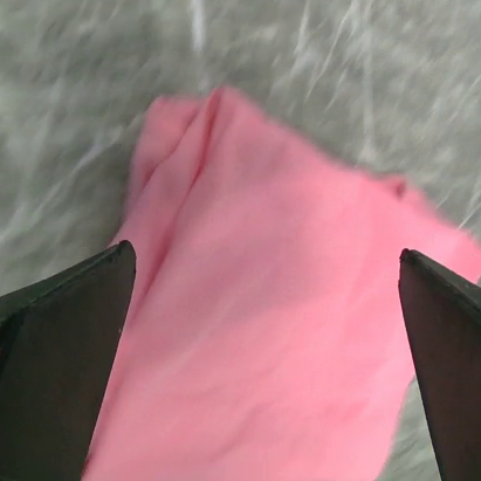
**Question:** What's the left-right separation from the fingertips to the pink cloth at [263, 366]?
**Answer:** Left by 0.5 centimetres

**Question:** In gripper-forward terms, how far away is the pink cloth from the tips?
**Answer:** 1.1 centimetres

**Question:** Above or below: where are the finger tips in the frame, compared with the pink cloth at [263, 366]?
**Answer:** Above

